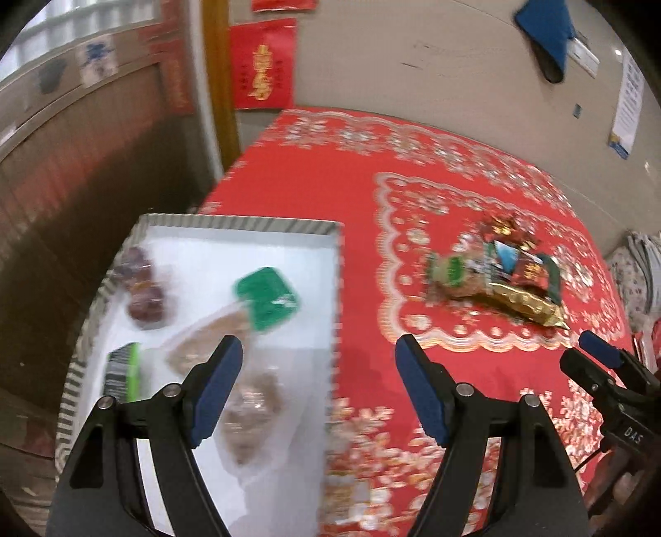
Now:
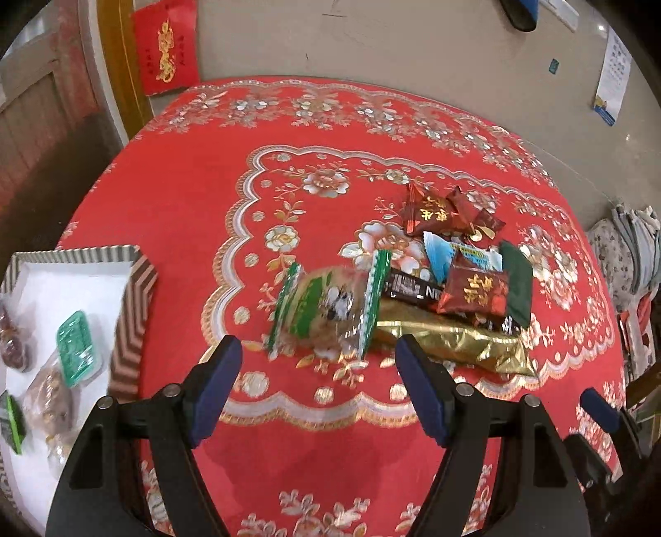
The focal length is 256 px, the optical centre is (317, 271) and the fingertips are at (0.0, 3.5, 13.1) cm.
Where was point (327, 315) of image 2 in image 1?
[471, 272]
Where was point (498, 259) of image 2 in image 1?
[539, 261]
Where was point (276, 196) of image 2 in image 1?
[404, 209]
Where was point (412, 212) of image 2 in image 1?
[488, 228]
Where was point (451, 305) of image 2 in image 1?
[519, 280]
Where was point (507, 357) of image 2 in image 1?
[551, 315]
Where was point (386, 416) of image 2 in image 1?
[494, 345]
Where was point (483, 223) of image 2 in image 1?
[528, 239]
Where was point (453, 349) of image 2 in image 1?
[522, 303]
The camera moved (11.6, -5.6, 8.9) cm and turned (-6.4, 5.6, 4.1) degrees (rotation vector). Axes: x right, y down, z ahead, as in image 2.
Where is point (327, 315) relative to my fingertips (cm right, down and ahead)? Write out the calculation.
Match in image 1: (471, 272)
Lens distortion: too large to triangulate
Estimated depth ≈ 13.0 cm
Right of the camera = (x − centre x) × depth / focal length = (327 − 317) × 13.0 / 256 = 0.5 cm
Down from the camera = (y − centre y) × depth / focal length = (315 − 271) × 13.0 / 256 = 2.2 cm
From the fingertips = (right, down, depth) − fingertips = (0.5, 2.2, 13.0) − (0.0, 3.5, 13.1) = (0.5, -1.3, -0.1) cm
Is that point where the fingertips would close? maybe
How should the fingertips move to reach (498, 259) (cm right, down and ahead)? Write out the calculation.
Match in image 1: (539, 261)
Lens distortion: too large to triangulate
Estimated depth ≈ 20.0 cm
Right of the camera ≈ 17.3 cm
Down from the camera ≈ -1.1 cm
From the fingertips = (right, down, depth) − fingertips = (17.3, -1.1, 20.0) − (0.0, 3.5, 13.1) = (17.3, -4.6, 6.9) cm
Is that point where the fingertips would close? no
